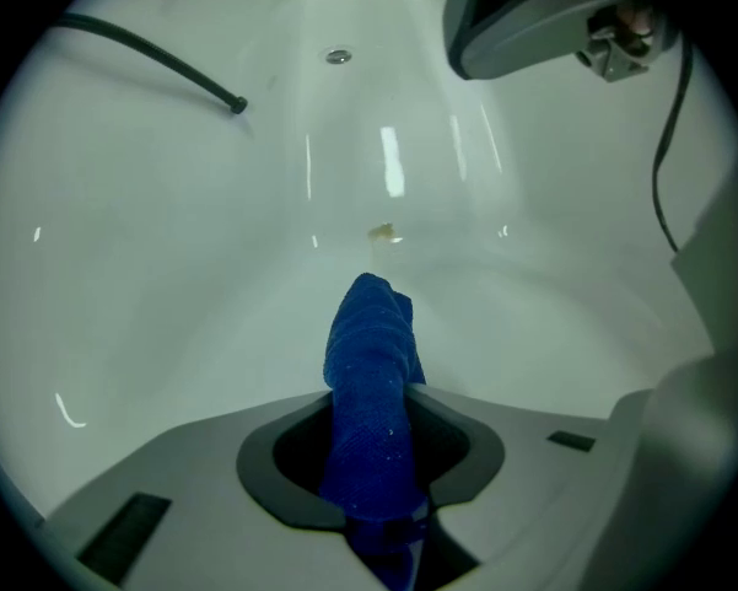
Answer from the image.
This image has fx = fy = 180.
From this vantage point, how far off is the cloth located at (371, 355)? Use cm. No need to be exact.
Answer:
10 cm, roughly.
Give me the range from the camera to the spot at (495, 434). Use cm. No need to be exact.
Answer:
The depth is 5 cm.
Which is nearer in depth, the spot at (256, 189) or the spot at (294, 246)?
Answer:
The spot at (256, 189) is nearer.
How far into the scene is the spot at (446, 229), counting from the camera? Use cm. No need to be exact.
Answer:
34 cm or so.
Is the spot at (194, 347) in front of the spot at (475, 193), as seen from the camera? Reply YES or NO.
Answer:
YES.
